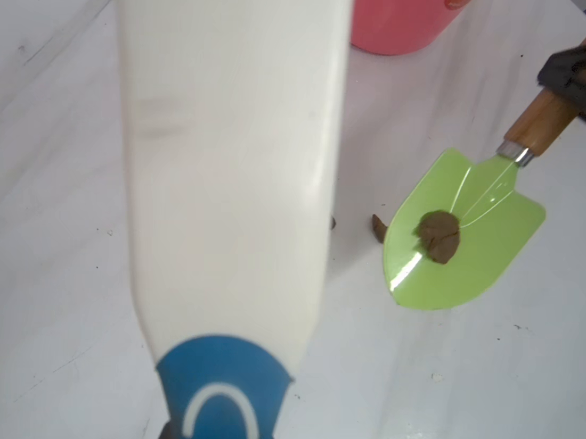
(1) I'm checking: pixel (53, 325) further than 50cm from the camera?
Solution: No
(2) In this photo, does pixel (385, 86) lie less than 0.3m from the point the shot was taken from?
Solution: No
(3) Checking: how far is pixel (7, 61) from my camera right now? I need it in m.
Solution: Around 0.302m
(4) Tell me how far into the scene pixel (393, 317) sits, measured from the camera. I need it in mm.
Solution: Around 329mm
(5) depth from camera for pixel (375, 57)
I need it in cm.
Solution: Around 42.4cm
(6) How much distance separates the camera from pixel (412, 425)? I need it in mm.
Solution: Around 303mm
